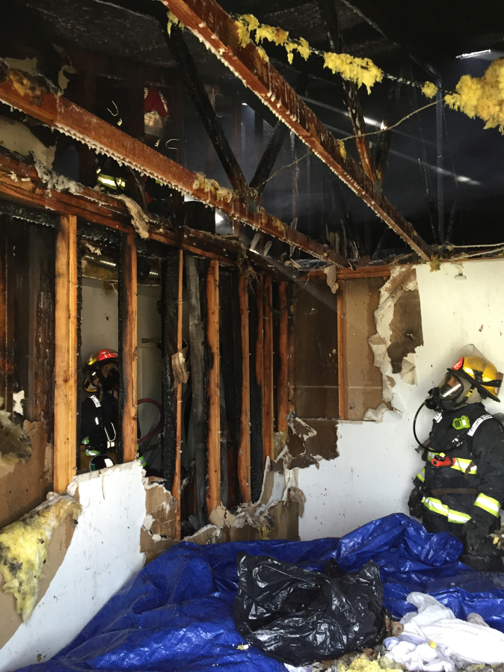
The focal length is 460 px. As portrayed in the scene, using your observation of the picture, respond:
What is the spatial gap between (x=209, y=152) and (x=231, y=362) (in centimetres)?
172

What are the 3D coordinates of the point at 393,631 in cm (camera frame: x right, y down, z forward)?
(68, 142, 223)

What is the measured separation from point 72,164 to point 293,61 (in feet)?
4.77

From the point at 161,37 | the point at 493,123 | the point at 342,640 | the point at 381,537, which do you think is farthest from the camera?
the point at 381,537

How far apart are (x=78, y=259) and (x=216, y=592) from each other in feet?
6.07

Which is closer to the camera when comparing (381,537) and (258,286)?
(381,537)

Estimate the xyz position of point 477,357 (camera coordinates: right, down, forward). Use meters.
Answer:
(1.70, 0.16, 3.50)

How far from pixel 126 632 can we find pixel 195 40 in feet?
9.84

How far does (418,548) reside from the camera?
298 centimetres

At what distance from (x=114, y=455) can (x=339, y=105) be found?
3052 millimetres

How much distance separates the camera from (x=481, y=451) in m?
3.18

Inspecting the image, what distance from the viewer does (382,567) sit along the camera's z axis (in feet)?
9.40

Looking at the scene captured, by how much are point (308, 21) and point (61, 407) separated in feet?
7.70

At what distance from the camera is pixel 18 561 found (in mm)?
1860

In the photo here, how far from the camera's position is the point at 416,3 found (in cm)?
230

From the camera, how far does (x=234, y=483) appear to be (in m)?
3.80

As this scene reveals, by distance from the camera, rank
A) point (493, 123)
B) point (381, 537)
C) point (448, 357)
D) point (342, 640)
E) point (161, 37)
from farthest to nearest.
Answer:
1. point (448, 357)
2. point (381, 537)
3. point (161, 37)
4. point (342, 640)
5. point (493, 123)

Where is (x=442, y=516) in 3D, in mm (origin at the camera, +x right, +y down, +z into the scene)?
(1350, 1283, 3287)

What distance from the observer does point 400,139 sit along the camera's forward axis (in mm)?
3928

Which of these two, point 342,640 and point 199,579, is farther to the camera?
point 199,579

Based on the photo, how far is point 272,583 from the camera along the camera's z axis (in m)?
2.22

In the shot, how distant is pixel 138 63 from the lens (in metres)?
2.76
